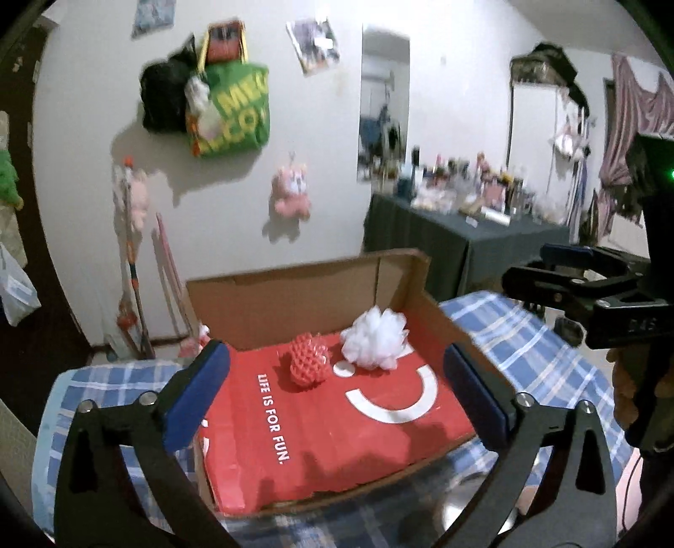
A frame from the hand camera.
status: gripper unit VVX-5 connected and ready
**Question:** Compared with the open cardboard box at pixel column 295, row 295, is the red knobbly ball at pixel column 307, row 365 farther from the camera? (yes/no)
**Answer:** no

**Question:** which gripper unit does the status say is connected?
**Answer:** VVX-5

**Question:** Could you check if the spot at pixel column 151, row 249 is closer to the camera than 80 cm? (yes/no)
**Answer:** no

**Question:** Quick one: depth of the spot at pixel column 475, row 147? I need it in cm.
**Answer:** 144.3

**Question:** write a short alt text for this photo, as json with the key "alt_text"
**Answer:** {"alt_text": "a robot's gripper over an open cardboard box with a red base, holding a red knobbly ball and a white ruffled puff, in a cluttered room"}

**Question:** Which is the closer of the two, the blue plaid cloth at pixel column 526, row 337 or the spot at pixel column 474, row 131?
**Answer:** blue plaid cloth at pixel column 526, row 337

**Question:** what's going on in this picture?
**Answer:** a gripper is reaching toward a shallow cardboard box with a red knobbly ball and a white ruffled puff in it, with bags and a plush toy hanging on the wall behind and another black robotic device at the right.

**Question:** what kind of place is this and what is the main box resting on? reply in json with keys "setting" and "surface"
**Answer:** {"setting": "a cluttered room in a home", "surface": "a blue and white plaid cloth"}

